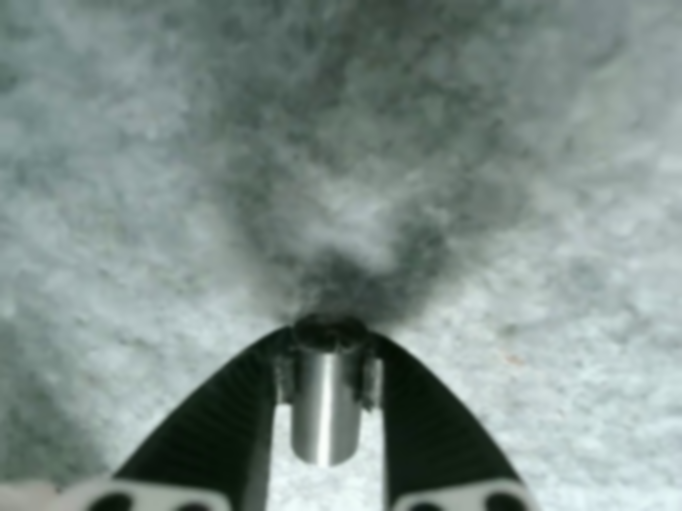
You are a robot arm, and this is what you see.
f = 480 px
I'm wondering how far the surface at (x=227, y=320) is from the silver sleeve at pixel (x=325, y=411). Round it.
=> 4 cm
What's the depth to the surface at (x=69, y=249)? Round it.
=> 13 cm
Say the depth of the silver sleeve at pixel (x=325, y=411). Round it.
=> 11 cm
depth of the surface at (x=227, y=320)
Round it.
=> 14 cm
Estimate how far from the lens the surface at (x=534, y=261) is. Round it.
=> 11 cm
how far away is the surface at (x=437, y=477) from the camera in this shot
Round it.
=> 8 cm
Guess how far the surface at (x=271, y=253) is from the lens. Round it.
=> 12 cm
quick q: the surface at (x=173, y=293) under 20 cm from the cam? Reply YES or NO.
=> YES
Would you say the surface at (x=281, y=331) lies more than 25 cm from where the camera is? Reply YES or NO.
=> NO
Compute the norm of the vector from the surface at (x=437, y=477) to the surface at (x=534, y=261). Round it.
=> 5 cm
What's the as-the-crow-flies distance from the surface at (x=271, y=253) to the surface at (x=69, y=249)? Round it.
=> 6 cm
